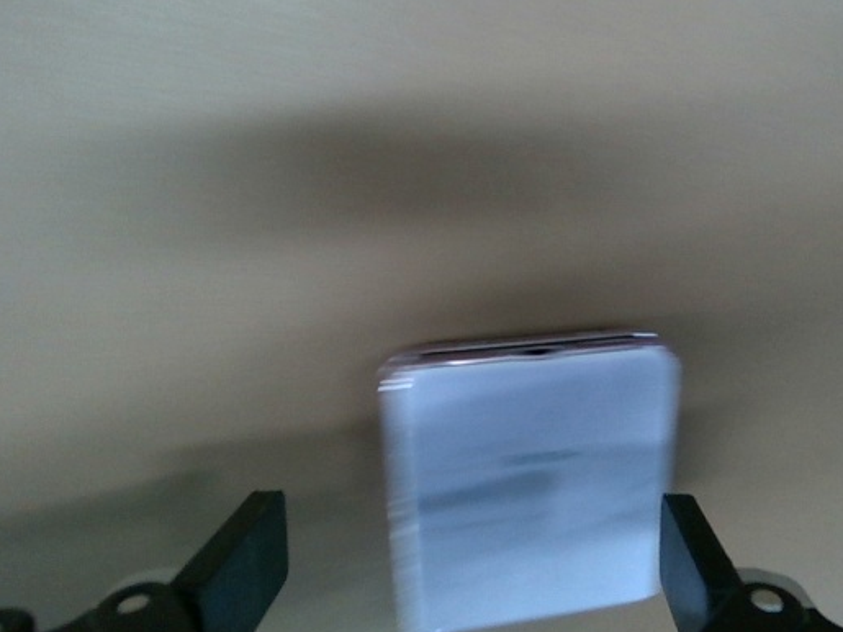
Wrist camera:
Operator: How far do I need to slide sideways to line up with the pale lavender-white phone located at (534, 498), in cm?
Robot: Right: 1.6 cm.
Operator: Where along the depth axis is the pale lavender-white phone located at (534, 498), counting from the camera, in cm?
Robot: About 16.4 cm.
